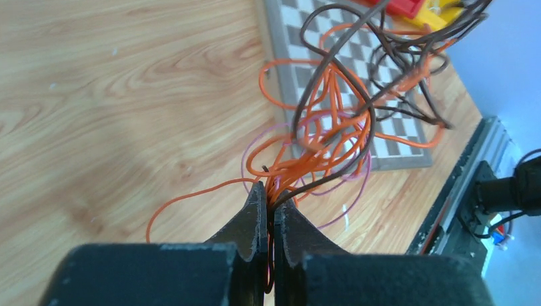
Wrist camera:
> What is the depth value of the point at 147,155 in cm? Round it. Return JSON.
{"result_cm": 27}
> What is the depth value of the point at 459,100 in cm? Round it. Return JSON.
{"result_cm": 65}
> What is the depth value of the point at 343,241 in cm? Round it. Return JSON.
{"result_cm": 36}
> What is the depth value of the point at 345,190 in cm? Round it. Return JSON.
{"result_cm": 39}
